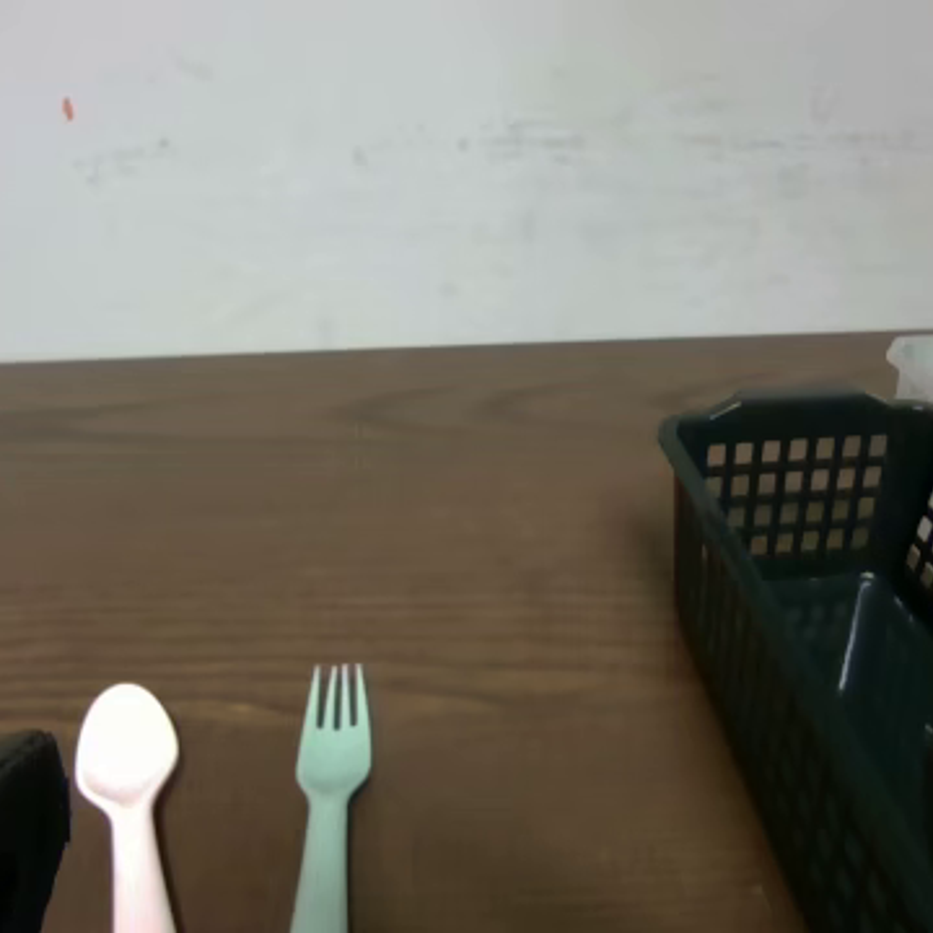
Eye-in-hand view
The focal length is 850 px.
Operator: From the camera's view, the space between the white spoon @ column 130, row 742 and the fork @ column 333, row 773 lies on which side of the white spoon @ column 130, row 742, right or left?
Robot: Right
Operator: From the camera's view, which of right or left makes the statement 'the white spoon @ column 130, row 742 lies to the ___ of the fork @ column 333, row 773' untrue?
Robot: Right
